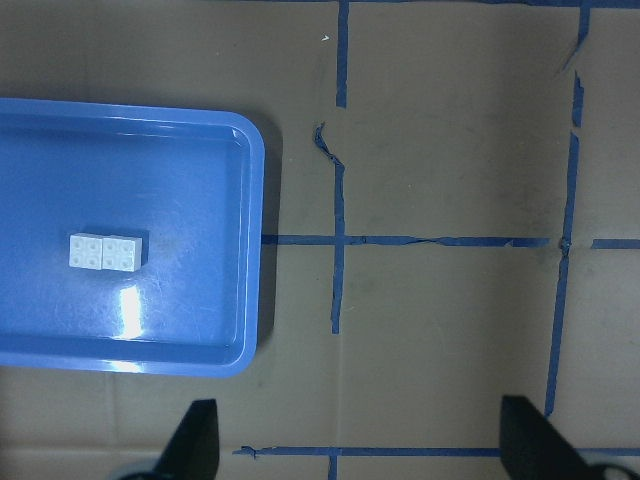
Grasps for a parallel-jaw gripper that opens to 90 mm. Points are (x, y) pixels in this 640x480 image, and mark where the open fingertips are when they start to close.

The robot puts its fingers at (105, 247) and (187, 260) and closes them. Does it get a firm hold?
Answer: No

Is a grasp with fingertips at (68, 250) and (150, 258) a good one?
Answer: Yes

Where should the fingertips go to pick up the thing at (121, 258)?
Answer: [[109, 276], [110, 224]]

